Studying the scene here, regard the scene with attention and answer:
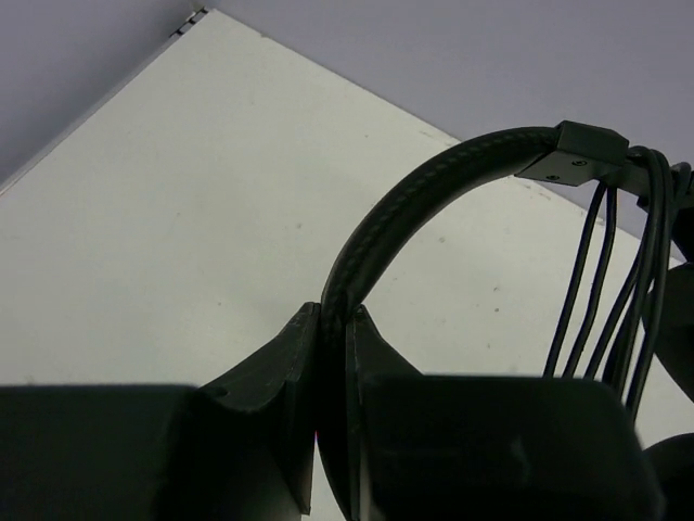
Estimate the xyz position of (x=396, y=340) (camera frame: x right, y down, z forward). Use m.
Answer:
(0.052, 0.083, 0.479)

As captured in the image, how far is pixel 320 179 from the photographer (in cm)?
54.6

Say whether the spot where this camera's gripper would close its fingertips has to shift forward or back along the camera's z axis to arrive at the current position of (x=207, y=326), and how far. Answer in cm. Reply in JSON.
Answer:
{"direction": "forward", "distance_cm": 30.7}

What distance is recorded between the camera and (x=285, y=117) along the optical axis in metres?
0.576

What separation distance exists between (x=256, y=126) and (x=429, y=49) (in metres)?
0.241

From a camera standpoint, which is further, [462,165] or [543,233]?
[543,233]

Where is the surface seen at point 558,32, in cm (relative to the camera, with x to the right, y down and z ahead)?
(21.1, -23.6, 42.2)

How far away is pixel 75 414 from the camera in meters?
0.033

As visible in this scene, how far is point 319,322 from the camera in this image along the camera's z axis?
0.416 feet

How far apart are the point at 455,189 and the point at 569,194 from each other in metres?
0.528

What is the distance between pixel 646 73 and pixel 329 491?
51.6 centimetres

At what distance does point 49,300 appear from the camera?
1.454 feet

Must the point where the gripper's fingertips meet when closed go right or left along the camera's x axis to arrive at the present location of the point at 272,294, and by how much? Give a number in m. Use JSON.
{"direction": "left", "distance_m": 0.081}

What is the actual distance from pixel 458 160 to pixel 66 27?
570 mm

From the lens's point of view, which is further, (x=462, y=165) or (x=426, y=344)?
(x=426, y=344)

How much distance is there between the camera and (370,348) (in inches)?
3.94

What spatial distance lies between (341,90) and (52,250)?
420 millimetres

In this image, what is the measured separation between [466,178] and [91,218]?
1.591 feet

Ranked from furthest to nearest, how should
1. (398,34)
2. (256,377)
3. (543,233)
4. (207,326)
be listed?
1. (543,233)
2. (398,34)
3. (207,326)
4. (256,377)

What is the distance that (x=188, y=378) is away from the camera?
433 mm

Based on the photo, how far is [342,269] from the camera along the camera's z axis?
12.5 centimetres

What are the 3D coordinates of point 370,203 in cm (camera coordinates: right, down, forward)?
(2.6, -8.0, 54.3)

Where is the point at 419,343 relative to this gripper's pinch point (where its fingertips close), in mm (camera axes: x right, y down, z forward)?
(84, 71, 331)

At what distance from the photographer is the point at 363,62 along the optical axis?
1.894 ft

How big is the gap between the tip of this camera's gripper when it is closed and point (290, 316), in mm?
331

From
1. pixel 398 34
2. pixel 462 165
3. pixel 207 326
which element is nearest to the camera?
pixel 462 165
